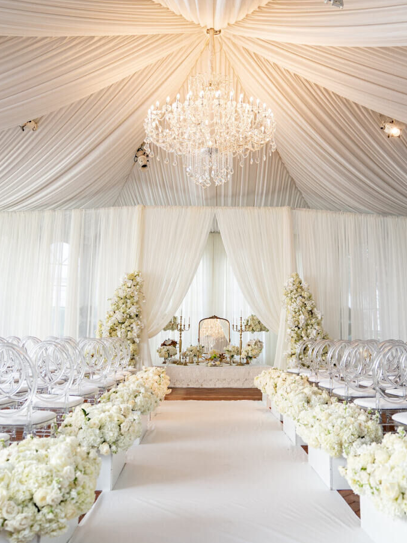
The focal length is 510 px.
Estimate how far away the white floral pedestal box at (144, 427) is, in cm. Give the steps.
Opposite edges: (144, 415), (139, 443)
True size ≈ 35.1 cm
Size in pixels = √((144 − 139)² + (443 − 415)²) = 28 px
Depth = focal length × true size ÷ size in pixels = 510 × 35.1 ÷ 28 = 639.3 cm
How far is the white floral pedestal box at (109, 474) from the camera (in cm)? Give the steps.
Opposite edges: (112, 453), (108, 491)
True size ≈ 29.4 cm
Size in pixels = √((112 − 108)² + (491 − 453)²) = 38 px
Depth = focal length × true size ÷ size in pixels = 510 × 29.4 ÷ 38 = 394.6 cm
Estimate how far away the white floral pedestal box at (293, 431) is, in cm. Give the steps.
Opposite edges: (285, 415), (299, 446)
True size ≈ 37.3 cm
Size in pixels = √((299 − 285)² + (446 − 415)²) = 34 px
Depth = focal length × true size ÷ size in pixels = 510 × 37.3 ÷ 34 = 559.5 cm
